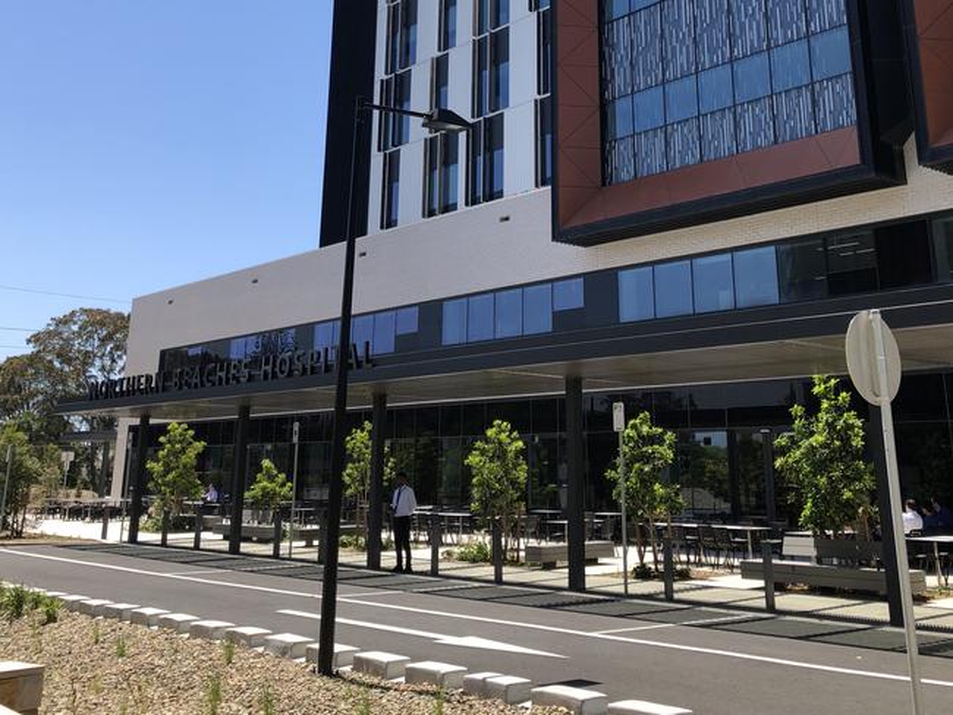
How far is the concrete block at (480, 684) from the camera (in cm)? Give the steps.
Opposite edges: (466, 675), (500, 675)
Actual size ≈ 28.2 cm
Size in pixels = 500 - 466 = 34 px
Focal length ≈ 820 px
Distance from the camera = focal length * actual size / size in pixels = 820 * 28.2 / 34 = 680.1 cm
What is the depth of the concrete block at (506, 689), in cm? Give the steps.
Opposite edges: (486, 686), (531, 693)
Actual size ≈ 36.2 cm
Size in pixels = sqrt((531 - 486)^2 + (693 - 686)^2) = 46 px
Distance from the camera = focal length * actual size / size in pixels = 820 * 36.2 / 46 = 645.3 cm
